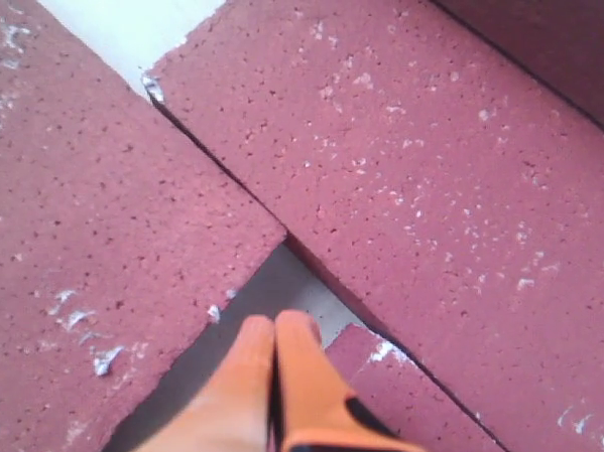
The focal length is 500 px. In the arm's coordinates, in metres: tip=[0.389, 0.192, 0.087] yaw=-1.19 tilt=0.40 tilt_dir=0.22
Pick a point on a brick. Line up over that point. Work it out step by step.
Brick: at (105, 234)
Where the gripper would land: (259, 301)
Offset right in the picture ≈ -0.054 m
Offset up in the picture ≈ 0.028 m
Picture right, in the arm's axes = (cos(yaw), sin(yaw)) = (cos(-1.19), sin(-1.19)) = (0.372, -0.928)
Picture up, in the arm's axes = (-sin(yaw), cos(yaw)) = (0.928, 0.372)
Move = offset right × picture right + offset up × picture up = -0.054 × (0.372, -0.928) + 0.028 × (0.928, 0.372) = (0.006, 0.061) m
Target = tip + move = (0.389, 0.192) + (0.006, 0.061) = (0.395, 0.253) m
Length of the move = √(0.006² + 0.061²) = 0.061 m
Lined up before the move (within 0.02 m)? 0.061 ≥ 0.02, so no
